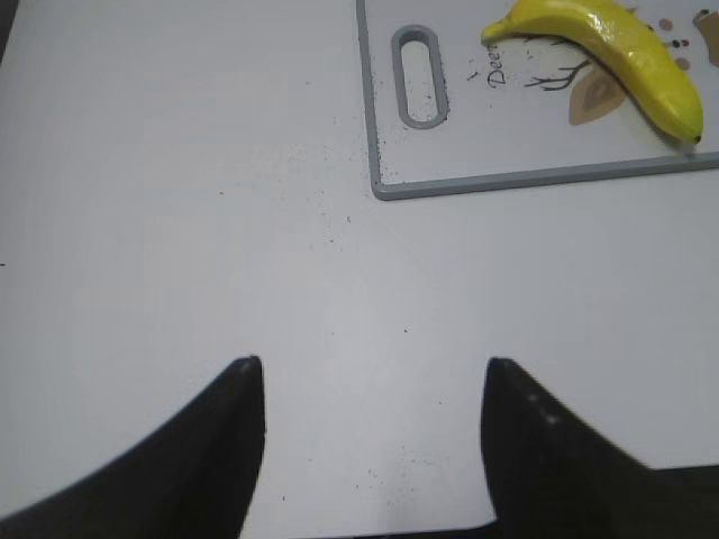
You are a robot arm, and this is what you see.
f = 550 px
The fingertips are 25 cm off the table.
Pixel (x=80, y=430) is 0 cm above the table.
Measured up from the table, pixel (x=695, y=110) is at 3 cm.
